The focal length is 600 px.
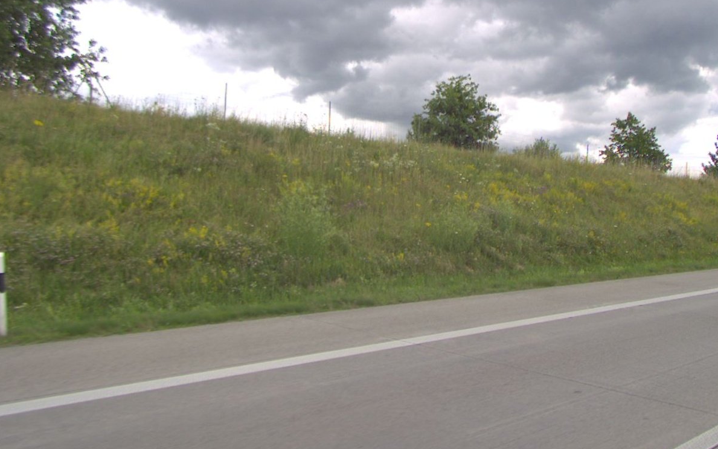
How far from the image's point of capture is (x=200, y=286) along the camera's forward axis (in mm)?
12504

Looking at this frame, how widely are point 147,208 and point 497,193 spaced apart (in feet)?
47.5

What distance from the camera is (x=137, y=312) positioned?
9.18m

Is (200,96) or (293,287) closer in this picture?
(293,287)

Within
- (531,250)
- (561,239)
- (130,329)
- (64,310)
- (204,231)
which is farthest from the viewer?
(561,239)

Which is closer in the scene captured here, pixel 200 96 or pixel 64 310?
pixel 64 310

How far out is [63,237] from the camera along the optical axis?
12.2 metres

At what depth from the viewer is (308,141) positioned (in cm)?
2335

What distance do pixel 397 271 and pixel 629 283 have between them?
585 centimetres

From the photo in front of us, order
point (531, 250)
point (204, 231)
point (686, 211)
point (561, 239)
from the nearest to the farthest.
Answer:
point (204, 231), point (531, 250), point (561, 239), point (686, 211)

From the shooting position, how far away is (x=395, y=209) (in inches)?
783

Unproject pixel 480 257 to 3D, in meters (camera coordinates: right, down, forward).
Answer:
(3.76, 0.99, 18.29)

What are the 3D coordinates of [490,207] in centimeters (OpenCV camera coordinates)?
(480, -59, 2165)

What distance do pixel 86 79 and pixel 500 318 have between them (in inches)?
755

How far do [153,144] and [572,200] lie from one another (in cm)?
1823

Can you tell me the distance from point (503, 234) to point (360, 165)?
606 cm

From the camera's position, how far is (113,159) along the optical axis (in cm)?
1650

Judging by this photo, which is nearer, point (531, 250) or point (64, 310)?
point (64, 310)

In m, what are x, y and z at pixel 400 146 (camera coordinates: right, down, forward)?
(1.89, -3.37, 26.93)

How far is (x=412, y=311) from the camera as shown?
9.81 metres

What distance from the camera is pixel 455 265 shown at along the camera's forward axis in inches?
677

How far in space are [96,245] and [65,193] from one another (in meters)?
2.37

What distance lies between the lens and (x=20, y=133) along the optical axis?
51.3 feet
